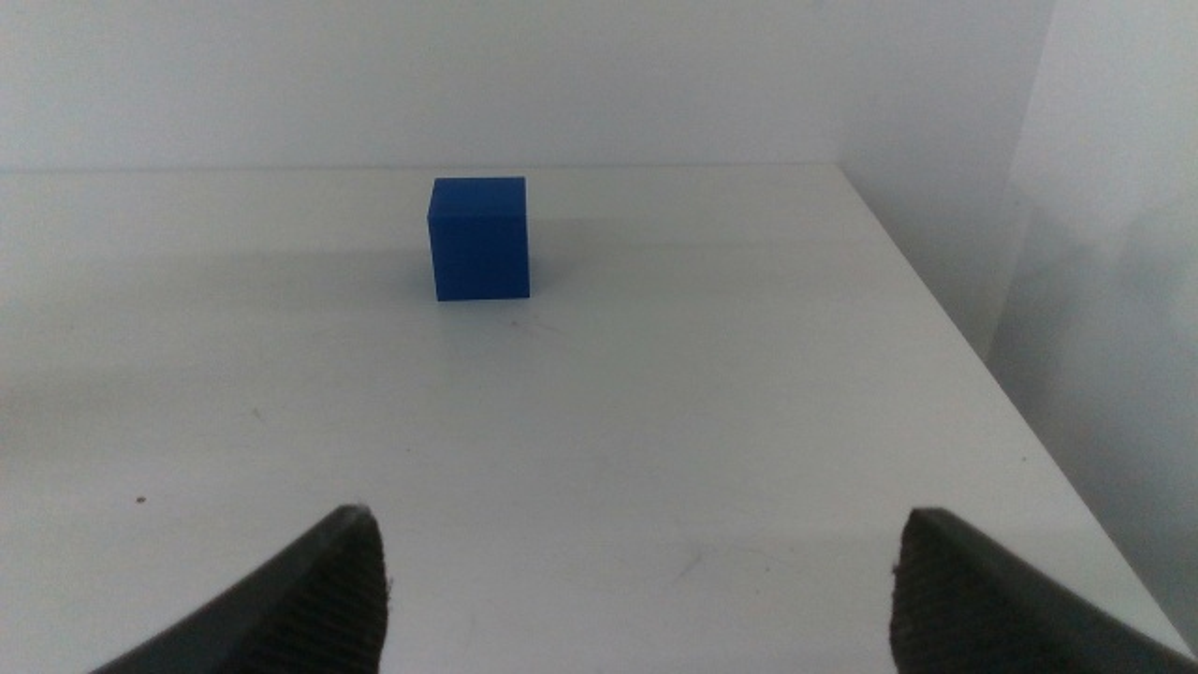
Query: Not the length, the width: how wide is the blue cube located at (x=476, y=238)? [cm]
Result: 5.1 cm.
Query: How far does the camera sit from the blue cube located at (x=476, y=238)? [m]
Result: 0.449 m.
